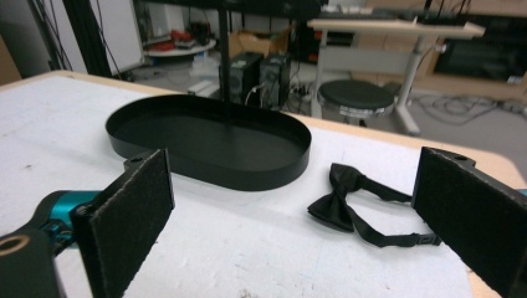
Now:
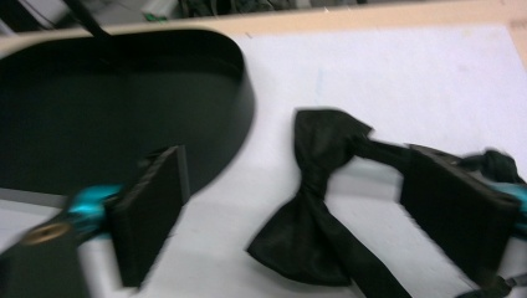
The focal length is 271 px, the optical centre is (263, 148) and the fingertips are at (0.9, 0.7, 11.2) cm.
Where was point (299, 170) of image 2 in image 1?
[332, 186]
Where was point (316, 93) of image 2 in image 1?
[341, 160]
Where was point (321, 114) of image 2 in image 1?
[345, 165]
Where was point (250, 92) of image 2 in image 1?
[309, 152]
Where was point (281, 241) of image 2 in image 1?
[323, 208]
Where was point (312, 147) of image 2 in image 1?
[342, 176]
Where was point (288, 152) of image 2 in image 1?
[326, 179]
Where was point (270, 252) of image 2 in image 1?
[318, 211]
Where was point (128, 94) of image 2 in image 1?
[232, 136]
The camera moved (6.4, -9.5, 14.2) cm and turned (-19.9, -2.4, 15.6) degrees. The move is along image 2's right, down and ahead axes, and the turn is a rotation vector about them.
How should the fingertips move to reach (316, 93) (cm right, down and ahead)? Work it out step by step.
In image 1: (341, 160)
Lens distortion: small
Without the rotation = (341, 160) rotated by (19.9, 2.4, -15.6) degrees = (346, 39)
Disparity in y = 39 - 93 = -54 px
Pixels from centre = 39 - 148 = -109 px
Depth = (focal length * move down - pixels from centre * move ahead) / disparity = (271 * (-9.5) - (-109) * 14.2) / (-54) = (-2574.5 - (-1547.8)) / (-54) = -1026.7 / (-54) = 19.0 cm
Right of the camera = (x - centre x) * depth / focal length = (316 - 263) * 19.0 / 271 = 3.7 cm
Down from the camera = (y - centre y) * depth / focal length = (93 - 148) * 19.0 / 271 = -3.9 cm
From the fingertips = (right, down, depth) - fingertips = (3.7, -3.9, 19.0) - (0.9, 0.7, 11.2) = (2.8, -4.6, 7.8) cm
Between the fingers? no
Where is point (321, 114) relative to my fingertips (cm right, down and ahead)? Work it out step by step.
In image 1: (345, 165)
Lens distortion: small
Without the rotation = (345, 165) rotated by (19.9, 2.4, -15.6) degrees = (351, 43)
Disparity in y = 43 - 114 = -71 px
Pixels from centre = 43 - 148 = -105 px
Depth = (focal length * move down - pixels from centre * move ahead) / disparity = (271 * (-9.5) - (-105) * 14.2) / (-71) = (-2574.5 - (-1491)) / (-71) = -1083.5 / (-71) = 15.3 cm
Right of the camera = (x - centre x) * depth / focal length = (321 - 263) * 15.3 / 271 = 3.3 cm
Down from the camera = (y - centre y) * depth / focal length = (114 - 148) * 15.3 / 271 = -1.9 cm
From the fingertips = (right, down, depth) - fingertips = (3.3, -1.9, 15.3) - (0.9, 0.7, 11.2) = (2.4, -2.6, 4.1) cm
Between the fingers? no
